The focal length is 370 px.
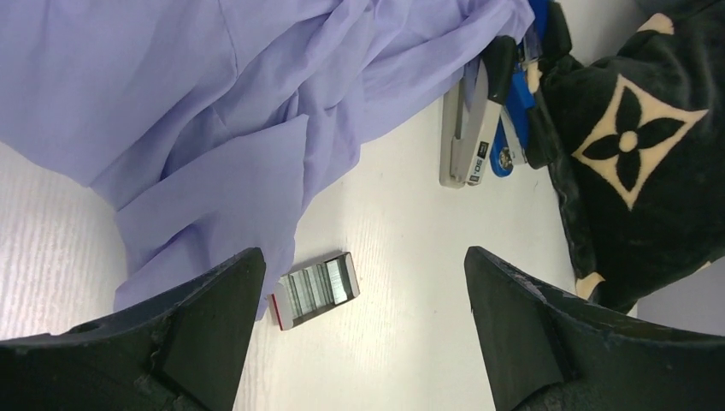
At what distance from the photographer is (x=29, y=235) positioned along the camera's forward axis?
20.1 cm

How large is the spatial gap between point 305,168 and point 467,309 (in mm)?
270

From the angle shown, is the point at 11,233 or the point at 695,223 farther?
the point at 695,223

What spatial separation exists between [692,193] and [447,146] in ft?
1.003

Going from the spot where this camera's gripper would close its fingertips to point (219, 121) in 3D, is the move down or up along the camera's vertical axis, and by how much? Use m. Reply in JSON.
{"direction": "up", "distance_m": 0.063}

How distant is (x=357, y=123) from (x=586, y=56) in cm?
49.0

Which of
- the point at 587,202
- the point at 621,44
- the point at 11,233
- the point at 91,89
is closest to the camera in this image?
the point at 91,89

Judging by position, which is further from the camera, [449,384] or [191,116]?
[449,384]

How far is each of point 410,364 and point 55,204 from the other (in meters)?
0.312

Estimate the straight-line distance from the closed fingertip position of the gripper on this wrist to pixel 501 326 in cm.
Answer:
6.1

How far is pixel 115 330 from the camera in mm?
69

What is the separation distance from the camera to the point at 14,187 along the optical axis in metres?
0.198

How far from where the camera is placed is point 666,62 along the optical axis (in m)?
0.458

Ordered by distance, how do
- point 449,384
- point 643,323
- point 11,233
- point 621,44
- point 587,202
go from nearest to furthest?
point 643,323, point 11,233, point 449,384, point 587,202, point 621,44

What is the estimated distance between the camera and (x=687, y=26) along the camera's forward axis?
0.491 metres

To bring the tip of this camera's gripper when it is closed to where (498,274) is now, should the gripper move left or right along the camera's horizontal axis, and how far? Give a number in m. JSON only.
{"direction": "right", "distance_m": 0.041}

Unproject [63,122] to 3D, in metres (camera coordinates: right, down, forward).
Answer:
(-0.140, -0.039, 0.167)

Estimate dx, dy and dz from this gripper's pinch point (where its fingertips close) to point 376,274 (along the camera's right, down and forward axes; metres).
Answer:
(0.010, 0.044, 0.190)

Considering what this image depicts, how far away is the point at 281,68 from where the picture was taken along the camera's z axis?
7.70 inches

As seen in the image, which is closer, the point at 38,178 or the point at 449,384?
the point at 38,178

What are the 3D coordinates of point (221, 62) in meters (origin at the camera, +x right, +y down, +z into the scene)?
(-0.071, -0.070, 0.178)

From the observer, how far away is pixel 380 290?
34.1 centimetres

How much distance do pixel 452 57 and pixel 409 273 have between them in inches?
8.00

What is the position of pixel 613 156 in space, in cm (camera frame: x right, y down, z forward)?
(30.3, -6.2, 45.3)

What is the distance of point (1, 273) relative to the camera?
195 mm

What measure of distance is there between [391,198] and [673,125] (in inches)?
13.68

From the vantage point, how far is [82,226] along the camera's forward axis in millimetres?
215
